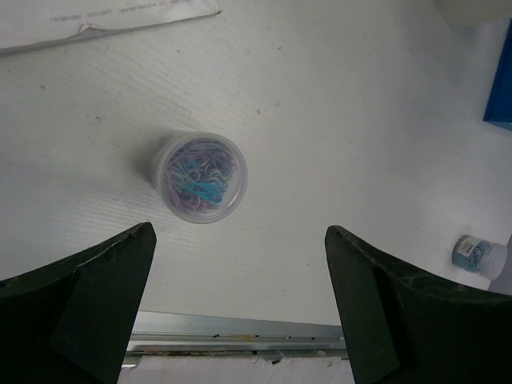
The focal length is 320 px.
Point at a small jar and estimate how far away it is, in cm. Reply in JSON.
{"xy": [481, 256], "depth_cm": 48.8}
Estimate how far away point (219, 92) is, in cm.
24.5
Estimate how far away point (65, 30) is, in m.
0.182
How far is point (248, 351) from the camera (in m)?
0.340
